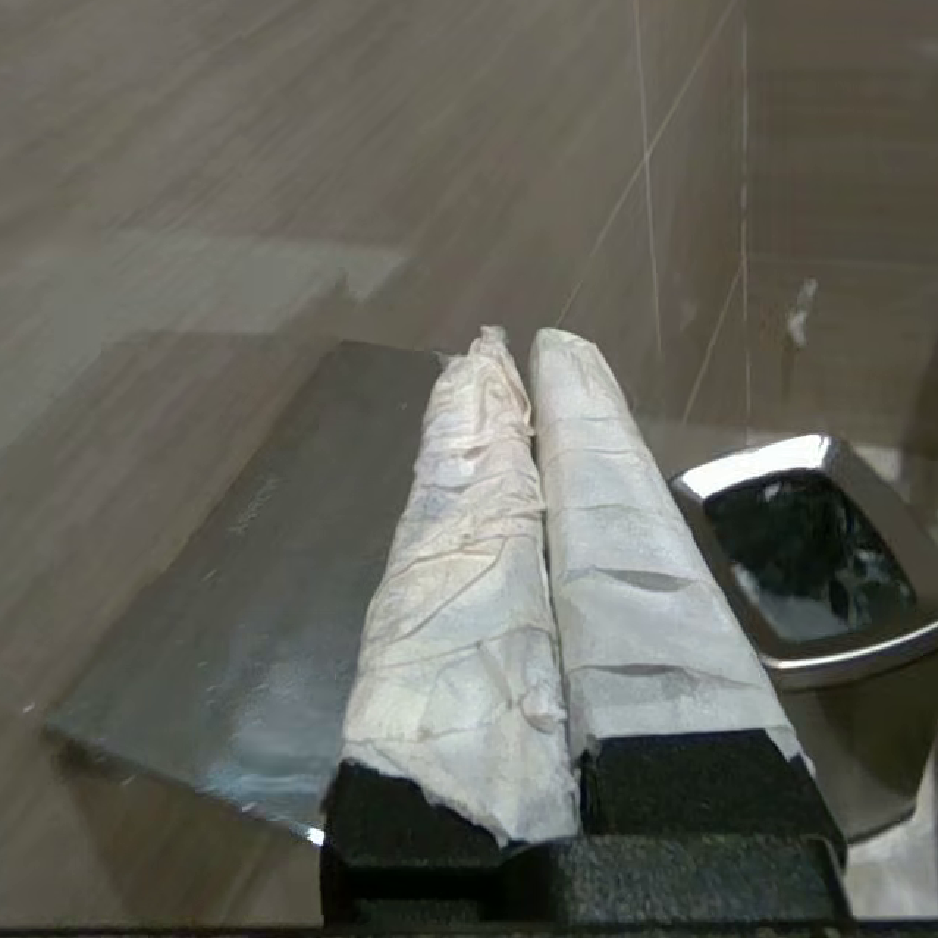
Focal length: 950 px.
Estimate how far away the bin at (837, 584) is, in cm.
73.0
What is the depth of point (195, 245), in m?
0.266
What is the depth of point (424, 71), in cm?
36.5
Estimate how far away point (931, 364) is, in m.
1.058
